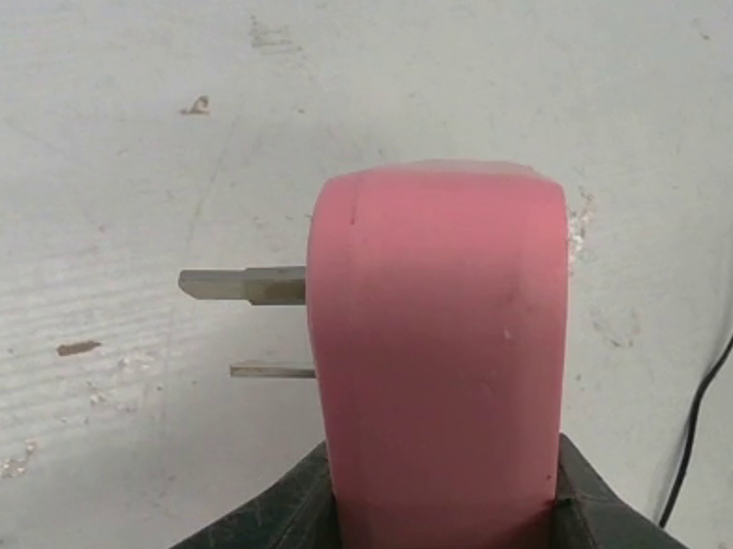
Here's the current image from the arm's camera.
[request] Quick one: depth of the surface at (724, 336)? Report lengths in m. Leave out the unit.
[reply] 0.354
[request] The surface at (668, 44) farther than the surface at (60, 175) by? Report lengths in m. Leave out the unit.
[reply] 0.088
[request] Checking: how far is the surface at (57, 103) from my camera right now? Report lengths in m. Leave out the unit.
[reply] 0.288
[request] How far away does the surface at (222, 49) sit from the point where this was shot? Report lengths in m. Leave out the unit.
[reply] 0.308
